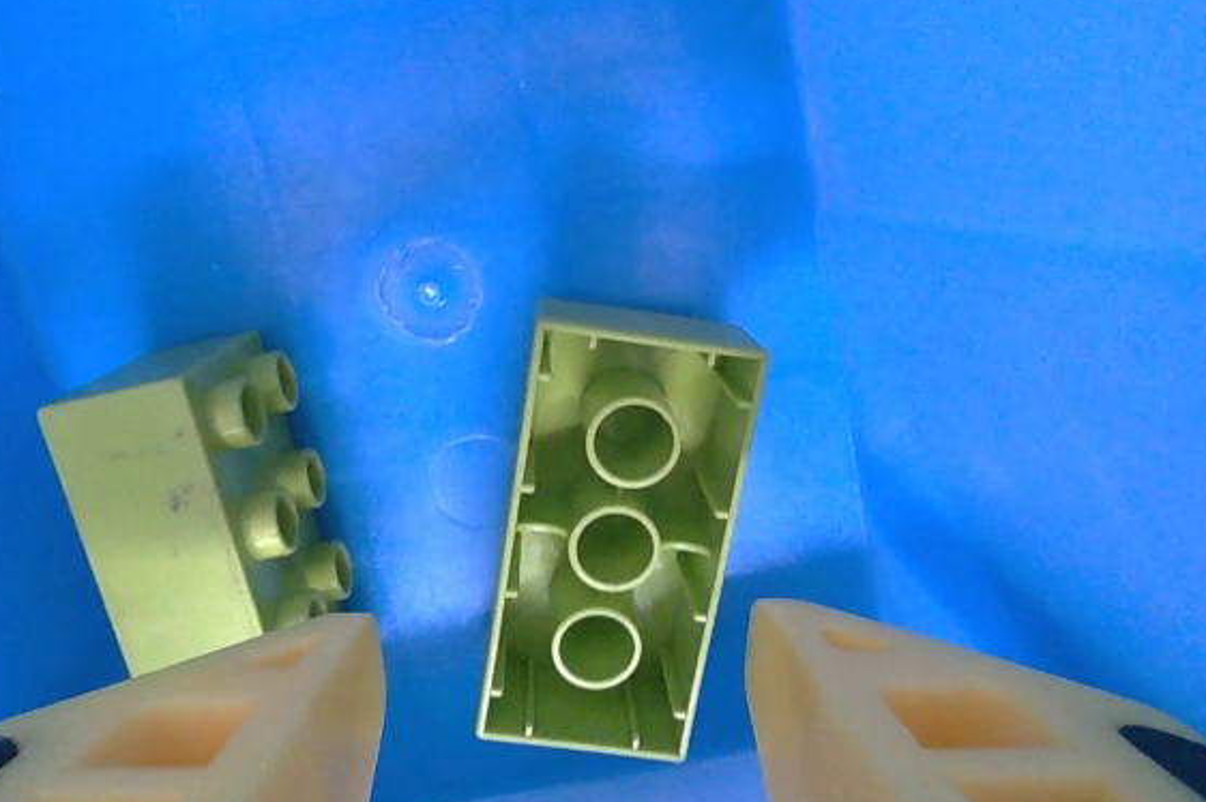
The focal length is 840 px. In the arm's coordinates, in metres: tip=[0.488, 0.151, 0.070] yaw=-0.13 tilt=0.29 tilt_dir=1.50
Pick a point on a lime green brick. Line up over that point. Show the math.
Lime green brick: pixel (621, 535)
Where the gripper would land: (565, 558)
Offset right in the image ≈ 0.008 m
Offset up in the image ≈ 0.001 m
Image right, in the arm's axes = (cos(yaw), sin(yaw)) = (cos(-0.13), sin(-0.13)) = (0.992, -0.130)
Image up, in the arm's axes = (-sin(yaw), cos(yaw)) = (0.130, 0.992)
Move = offset right × image right + offset up × image up = 0.008 × (0.992, -0.130) + 0.001 × (0.130, 0.992) = (0.008, 0.000) m
Goal = tip + move = (0.488, 0.151) + (0.008, 0.000) = (0.496, 0.151) m
Distance to move = √(0.008² + 0.000²) = 0.008 m
Lined up already (within 0.02 m)? 0.008 < 0.02, so yes
